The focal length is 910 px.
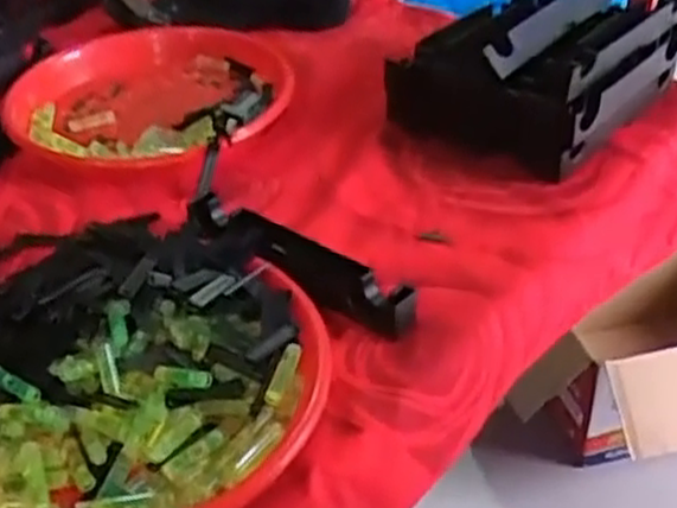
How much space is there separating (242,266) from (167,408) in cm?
12.1

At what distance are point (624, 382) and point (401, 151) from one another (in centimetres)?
49.1

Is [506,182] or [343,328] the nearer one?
[343,328]

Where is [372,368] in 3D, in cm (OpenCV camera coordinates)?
(2.2, 7.2, 57.4)

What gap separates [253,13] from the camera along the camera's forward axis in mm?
1023

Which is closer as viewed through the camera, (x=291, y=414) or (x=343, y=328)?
(x=291, y=414)

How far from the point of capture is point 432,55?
772 millimetres

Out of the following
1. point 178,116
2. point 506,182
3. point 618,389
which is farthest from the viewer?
point 618,389

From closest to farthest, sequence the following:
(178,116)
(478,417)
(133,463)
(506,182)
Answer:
(133,463), (478,417), (506,182), (178,116)

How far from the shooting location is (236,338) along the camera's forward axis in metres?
0.559

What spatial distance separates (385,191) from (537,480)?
22.24 inches

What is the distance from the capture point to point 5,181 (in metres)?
0.779

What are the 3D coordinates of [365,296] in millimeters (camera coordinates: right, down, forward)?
(18, 28, 602)

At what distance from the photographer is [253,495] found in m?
0.482

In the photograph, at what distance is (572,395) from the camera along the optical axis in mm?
1094

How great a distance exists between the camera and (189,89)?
0.888 m

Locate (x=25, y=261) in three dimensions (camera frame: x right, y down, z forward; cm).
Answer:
(-23.0, 0.6, 66.8)

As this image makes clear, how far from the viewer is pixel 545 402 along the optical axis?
3.677 ft

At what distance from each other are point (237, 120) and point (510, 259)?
27.5 cm

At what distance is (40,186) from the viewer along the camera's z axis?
2.502 ft

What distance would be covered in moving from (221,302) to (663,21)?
1.658 ft

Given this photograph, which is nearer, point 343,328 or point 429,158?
point 343,328

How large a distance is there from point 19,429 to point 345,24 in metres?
0.602
